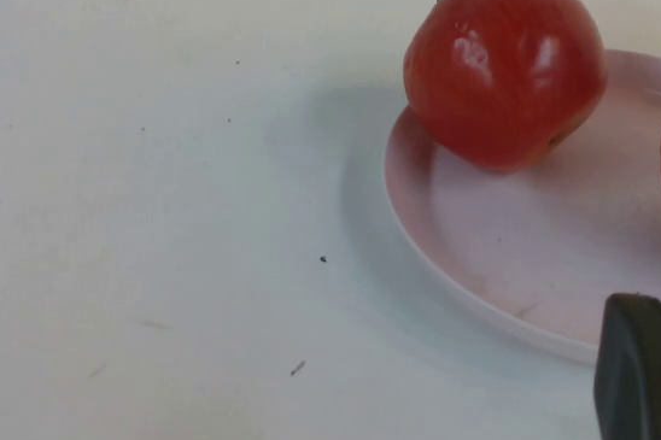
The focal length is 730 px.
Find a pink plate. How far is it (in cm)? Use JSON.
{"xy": [532, 245], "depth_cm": 29.2}
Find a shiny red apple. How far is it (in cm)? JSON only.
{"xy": [504, 70], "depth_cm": 27.4}
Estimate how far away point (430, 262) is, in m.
0.27
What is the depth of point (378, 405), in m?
0.24
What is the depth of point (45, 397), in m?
0.25
